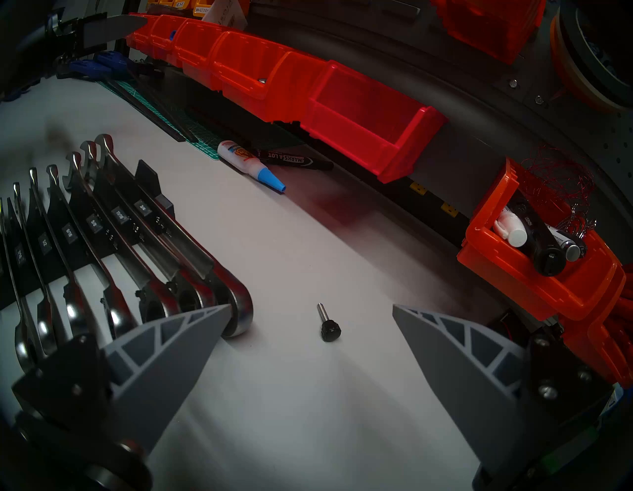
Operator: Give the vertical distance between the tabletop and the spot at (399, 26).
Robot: About 24.2 centimetres
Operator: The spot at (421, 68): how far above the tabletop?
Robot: About 20.2 centimetres
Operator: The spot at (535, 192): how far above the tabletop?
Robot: About 14.7 centimetres
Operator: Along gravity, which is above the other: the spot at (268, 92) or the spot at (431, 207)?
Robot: The spot at (268, 92)
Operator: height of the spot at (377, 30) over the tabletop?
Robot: About 22.5 centimetres
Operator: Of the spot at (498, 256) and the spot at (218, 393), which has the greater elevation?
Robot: The spot at (498, 256)
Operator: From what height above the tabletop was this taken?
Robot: About 15.2 centimetres
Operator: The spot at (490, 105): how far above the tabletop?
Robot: About 20.2 centimetres
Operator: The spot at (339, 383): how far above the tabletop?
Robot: About 0.0 centimetres
